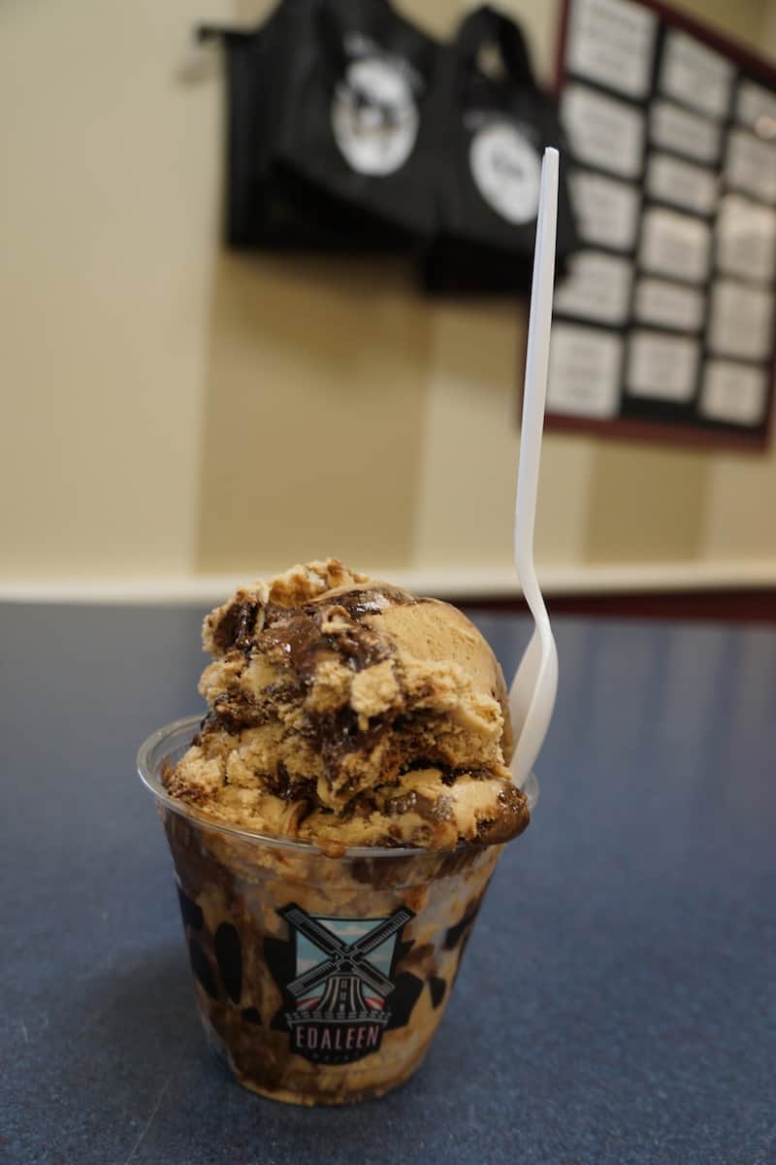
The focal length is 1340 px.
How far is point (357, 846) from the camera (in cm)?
29.5
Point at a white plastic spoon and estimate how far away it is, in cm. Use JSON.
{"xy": [533, 423], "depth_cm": 31.8}
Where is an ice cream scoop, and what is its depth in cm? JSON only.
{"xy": [350, 716], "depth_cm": 29.5}
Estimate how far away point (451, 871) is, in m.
0.300
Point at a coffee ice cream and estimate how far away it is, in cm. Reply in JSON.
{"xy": [336, 825], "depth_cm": 30.0}
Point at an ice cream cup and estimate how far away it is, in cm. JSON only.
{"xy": [315, 948], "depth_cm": 29.7}
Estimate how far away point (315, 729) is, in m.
0.301
